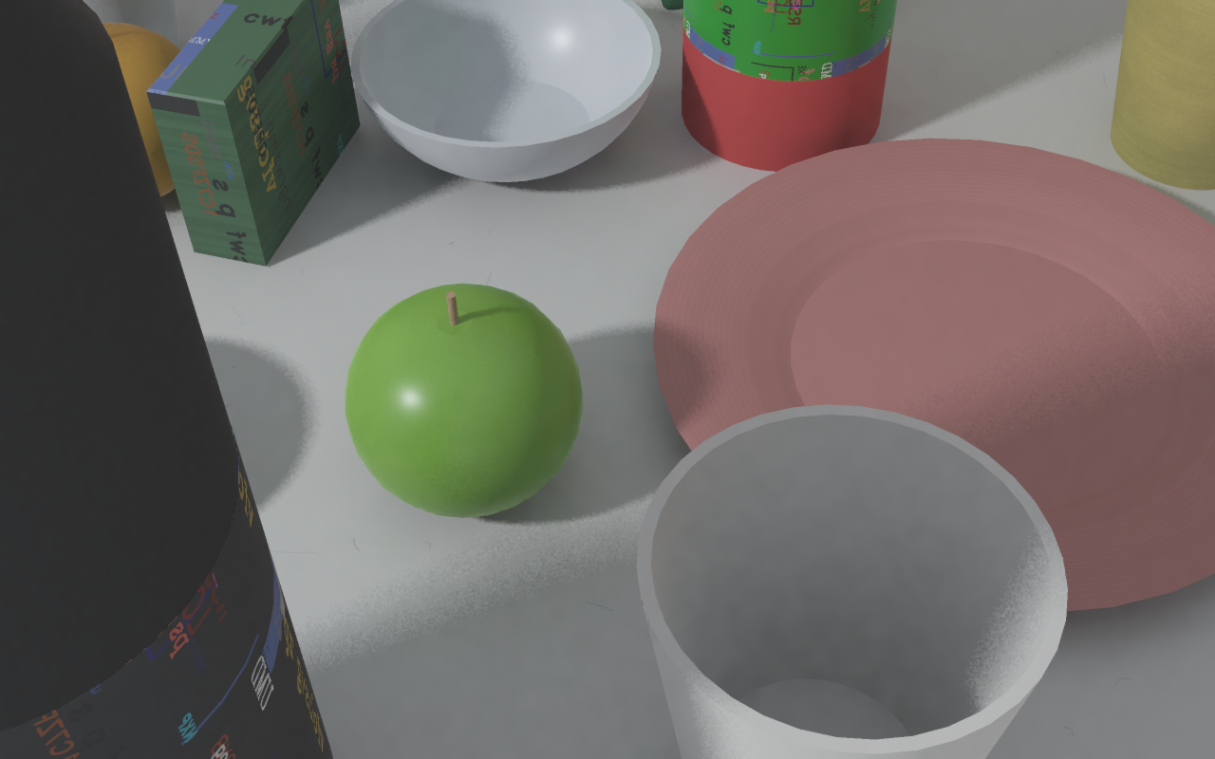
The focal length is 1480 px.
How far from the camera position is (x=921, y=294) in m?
0.49

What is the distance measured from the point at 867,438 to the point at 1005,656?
0.06 m

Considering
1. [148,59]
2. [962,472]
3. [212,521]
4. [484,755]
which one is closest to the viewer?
[212,521]

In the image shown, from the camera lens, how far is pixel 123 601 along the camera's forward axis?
8.46 inches

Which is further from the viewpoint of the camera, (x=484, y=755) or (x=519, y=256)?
(x=519, y=256)

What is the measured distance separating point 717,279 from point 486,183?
10.5cm

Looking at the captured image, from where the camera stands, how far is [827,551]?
0.36 m

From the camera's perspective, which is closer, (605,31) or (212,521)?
(212,521)

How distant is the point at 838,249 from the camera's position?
50.4cm

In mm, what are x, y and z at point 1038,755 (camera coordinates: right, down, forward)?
(110, 96, 380)

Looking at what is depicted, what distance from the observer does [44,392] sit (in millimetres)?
184

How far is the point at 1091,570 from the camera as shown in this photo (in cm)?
40.4

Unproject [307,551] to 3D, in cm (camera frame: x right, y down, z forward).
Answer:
(-8.7, 5.0, 42.9)

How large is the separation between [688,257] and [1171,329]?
0.16 meters

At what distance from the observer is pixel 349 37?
608 millimetres

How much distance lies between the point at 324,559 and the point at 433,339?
0.08 metres

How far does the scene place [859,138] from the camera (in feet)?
1.79

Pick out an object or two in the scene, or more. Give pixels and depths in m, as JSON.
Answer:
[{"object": "box", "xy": [254, 120], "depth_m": 0.483}, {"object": "cup", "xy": [847, 590], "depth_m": 0.369}]
